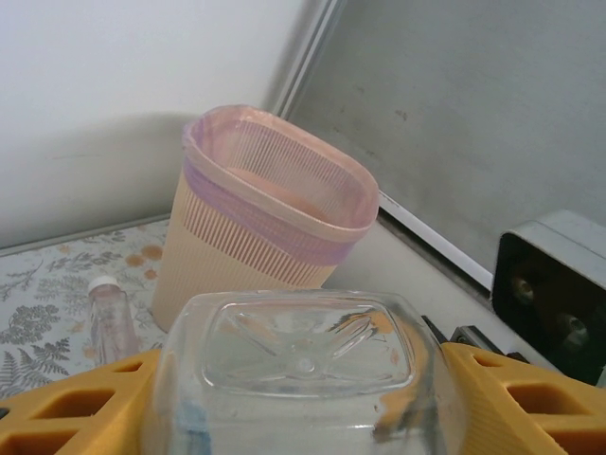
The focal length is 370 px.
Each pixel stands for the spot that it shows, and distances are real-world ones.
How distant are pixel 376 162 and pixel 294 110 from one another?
0.236 m

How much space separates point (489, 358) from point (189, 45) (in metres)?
0.648

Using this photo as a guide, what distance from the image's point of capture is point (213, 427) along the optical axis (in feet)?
0.215

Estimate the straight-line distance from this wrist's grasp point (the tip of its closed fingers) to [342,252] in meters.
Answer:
0.342

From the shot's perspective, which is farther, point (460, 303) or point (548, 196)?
point (460, 303)

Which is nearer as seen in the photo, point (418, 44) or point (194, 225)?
point (194, 225)

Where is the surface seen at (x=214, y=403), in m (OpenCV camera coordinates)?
(-0.015, 0.032, 0.068)

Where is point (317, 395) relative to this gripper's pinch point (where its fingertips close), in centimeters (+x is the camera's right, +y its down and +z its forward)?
(0.2, -0.3, -2.3)

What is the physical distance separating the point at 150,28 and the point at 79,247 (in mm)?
358

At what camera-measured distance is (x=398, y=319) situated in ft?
0.289

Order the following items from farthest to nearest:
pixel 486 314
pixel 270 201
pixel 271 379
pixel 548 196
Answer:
pixel 486 314, pixel 548 196, pixel 270 201, pixel 271 379

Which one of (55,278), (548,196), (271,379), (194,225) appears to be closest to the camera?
(271,379)

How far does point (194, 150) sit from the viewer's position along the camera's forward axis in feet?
1.295

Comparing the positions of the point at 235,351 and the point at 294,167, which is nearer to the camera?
the point at 235,351

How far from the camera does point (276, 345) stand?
79 mm

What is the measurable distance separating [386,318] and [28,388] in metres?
0.495

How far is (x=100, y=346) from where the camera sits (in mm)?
438

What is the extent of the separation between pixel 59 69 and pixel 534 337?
1.904ft

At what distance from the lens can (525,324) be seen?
125 millimetres

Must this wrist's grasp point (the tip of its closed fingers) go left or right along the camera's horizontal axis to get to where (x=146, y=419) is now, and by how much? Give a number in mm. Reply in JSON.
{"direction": "left", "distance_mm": 32}

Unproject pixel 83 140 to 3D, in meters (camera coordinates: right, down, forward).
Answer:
(-0.333, -0.134, 0.572)

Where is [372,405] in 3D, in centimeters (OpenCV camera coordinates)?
(1.4, 3.3, 6.9)

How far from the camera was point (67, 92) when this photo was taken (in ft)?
1.658

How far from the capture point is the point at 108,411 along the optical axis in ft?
0.209

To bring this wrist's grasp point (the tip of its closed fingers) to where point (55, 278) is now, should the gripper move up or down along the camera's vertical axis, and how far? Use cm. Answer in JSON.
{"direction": "down", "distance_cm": 3.9}

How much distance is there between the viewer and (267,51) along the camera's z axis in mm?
738

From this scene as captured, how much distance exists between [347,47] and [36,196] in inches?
24.90
